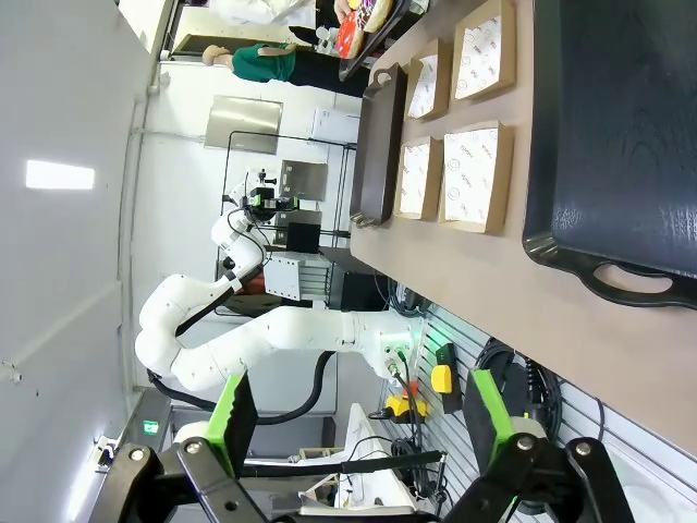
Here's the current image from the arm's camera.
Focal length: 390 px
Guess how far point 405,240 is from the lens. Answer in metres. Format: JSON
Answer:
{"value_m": 0.783}
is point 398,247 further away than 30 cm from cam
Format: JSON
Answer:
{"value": true}
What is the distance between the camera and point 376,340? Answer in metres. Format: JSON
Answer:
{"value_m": 1.014}
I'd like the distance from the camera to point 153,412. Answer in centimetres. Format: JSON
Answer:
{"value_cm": 396.7}
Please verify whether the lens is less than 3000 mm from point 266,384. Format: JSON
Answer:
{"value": false}
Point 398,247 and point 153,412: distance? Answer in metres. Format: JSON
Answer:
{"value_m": 4.282}
